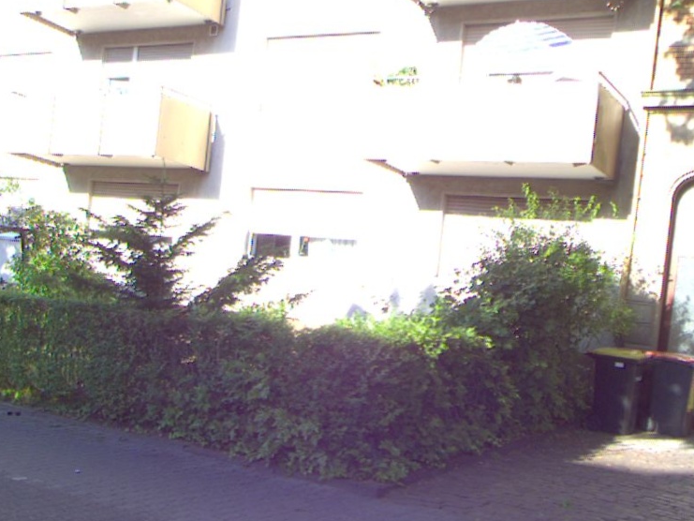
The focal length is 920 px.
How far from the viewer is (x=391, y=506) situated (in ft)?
22.6

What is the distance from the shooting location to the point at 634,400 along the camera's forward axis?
12154 mm

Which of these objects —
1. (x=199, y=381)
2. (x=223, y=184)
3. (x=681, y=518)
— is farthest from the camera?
(x=223, y=184)

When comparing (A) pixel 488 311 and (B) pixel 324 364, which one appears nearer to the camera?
(B) pixel 324 364

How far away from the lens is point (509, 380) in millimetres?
10036

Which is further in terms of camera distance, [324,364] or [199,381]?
[199,381]

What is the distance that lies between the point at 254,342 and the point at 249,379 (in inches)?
13.2

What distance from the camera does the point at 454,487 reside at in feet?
25.4

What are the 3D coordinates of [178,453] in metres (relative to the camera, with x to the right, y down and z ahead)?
(-1.50, 1.64, 8.05)

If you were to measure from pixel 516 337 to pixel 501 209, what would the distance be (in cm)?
479

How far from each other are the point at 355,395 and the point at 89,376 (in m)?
2.94

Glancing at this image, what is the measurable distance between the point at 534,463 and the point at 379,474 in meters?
2.54

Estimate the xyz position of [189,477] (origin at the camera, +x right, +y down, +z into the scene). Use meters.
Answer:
(-1.24, 1.64, 7.13)

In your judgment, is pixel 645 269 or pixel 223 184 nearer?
pixel 645 269

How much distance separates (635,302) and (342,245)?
541cm

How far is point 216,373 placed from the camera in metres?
8.14

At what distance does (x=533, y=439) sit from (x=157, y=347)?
4.53 m

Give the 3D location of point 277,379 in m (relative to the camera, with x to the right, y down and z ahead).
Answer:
(-0.59, 0.97, 7.72)

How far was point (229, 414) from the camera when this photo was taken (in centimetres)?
812

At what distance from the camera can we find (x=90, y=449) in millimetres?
7864

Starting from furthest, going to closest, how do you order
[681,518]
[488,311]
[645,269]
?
[645,269]
[488,311]
[681,518]

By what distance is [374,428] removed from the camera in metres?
7.47

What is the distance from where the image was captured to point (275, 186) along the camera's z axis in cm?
1712
